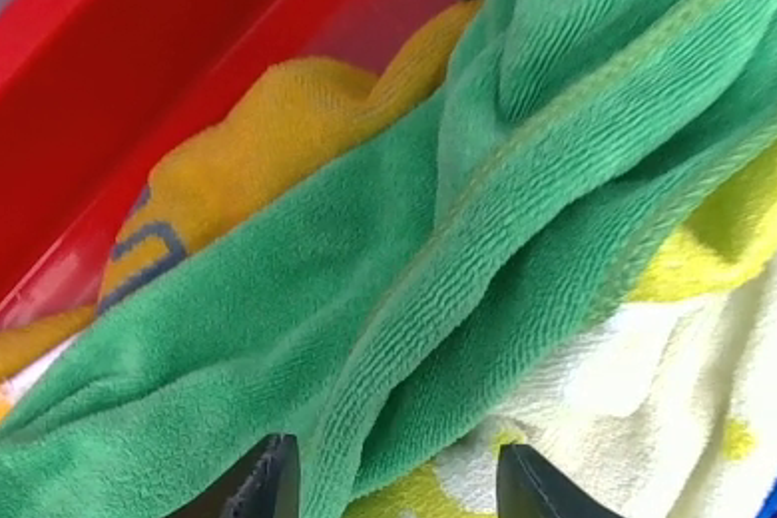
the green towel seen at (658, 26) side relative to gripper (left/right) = right
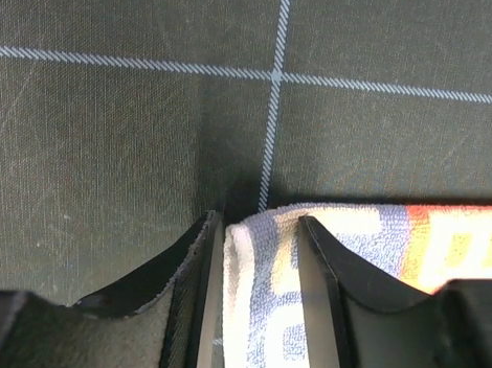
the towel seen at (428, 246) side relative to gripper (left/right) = right
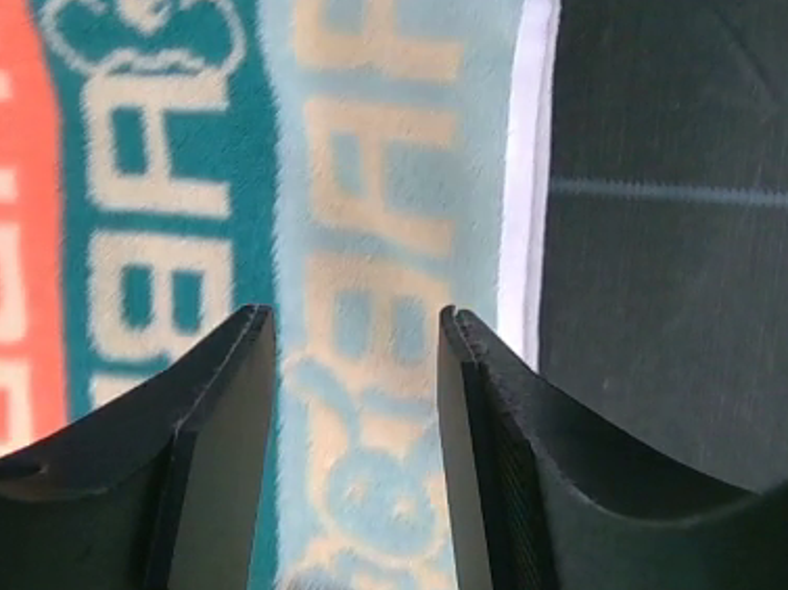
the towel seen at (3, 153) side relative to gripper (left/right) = left
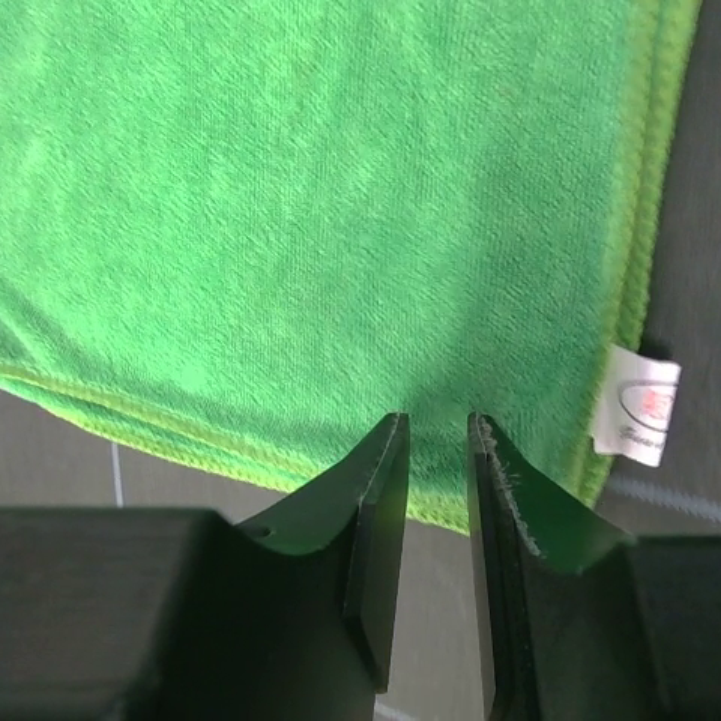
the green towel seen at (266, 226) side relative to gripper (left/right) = left
